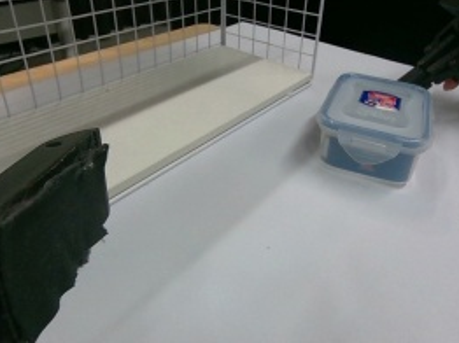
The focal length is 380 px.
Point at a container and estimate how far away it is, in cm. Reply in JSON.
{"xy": [375, 123], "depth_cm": 32.6}
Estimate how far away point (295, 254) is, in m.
0.256
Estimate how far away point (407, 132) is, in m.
0.316
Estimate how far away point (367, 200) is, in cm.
30.9
